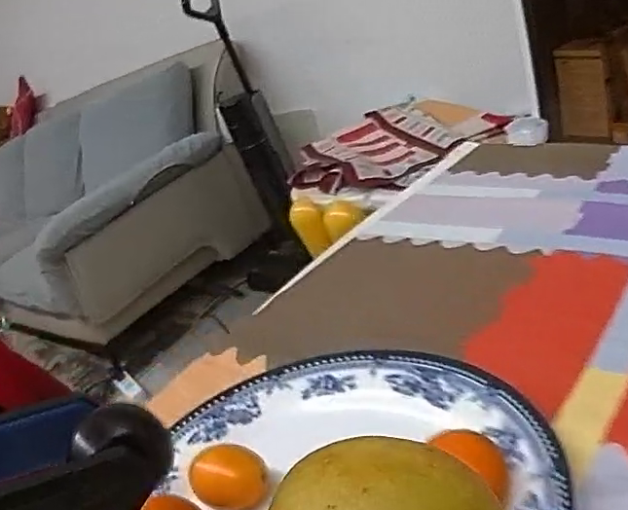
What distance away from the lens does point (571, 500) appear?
0.195 m

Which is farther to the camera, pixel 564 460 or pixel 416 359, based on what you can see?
pixel 416 359

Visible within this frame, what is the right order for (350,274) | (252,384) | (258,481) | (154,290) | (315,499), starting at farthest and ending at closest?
(154,290), (350,274), (252,384), (258,481), (315,499)

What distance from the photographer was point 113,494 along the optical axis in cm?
13.4

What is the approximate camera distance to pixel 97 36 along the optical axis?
2.539 metres

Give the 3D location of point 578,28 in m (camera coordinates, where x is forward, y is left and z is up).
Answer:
(1.173, -0.552, 0.528)

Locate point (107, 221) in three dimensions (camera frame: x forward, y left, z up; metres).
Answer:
(1.765, 0.627, 0.123)

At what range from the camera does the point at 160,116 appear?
2.177 m

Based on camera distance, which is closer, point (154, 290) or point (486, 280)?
point (486, 280)

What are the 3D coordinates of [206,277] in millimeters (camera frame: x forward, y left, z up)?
(2376, 426, -82)

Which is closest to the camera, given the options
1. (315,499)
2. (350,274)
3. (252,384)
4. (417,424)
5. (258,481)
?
(315,499)

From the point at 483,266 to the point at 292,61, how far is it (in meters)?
1.714

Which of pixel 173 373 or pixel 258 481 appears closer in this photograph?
pixel 258 481

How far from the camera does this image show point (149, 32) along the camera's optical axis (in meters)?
2.321

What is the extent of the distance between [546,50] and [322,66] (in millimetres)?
871

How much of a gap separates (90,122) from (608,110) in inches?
81.91

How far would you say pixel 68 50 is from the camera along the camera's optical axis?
8.947 feet

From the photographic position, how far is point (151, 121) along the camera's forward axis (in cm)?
221.2

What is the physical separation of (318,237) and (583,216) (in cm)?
92.8

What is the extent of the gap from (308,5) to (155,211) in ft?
2.663

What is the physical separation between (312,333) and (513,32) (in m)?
1.368

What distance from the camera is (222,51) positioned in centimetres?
203.4

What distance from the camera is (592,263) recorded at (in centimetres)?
37.1
